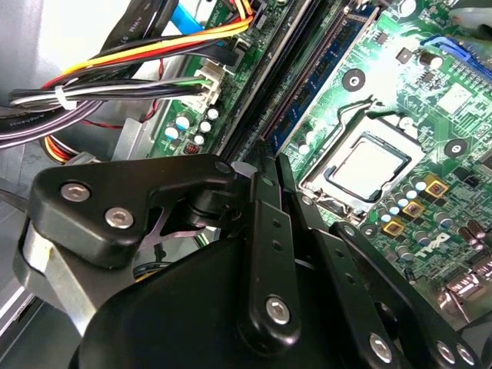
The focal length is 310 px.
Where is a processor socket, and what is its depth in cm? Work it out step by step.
Location: (374, 154)
Endpoints: (326, 208), (396, 127)
Size in pixels = sqrt((396 - 326)^2 + (208 - 127)^2) = 107 px
True size: about 6.5 cm
Depth = focal length * true size / size in pixels = 310 * 6.5 / 107 = 18.8 cm
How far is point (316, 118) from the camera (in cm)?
17.2
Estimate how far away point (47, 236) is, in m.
0.072
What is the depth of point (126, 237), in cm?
7.0
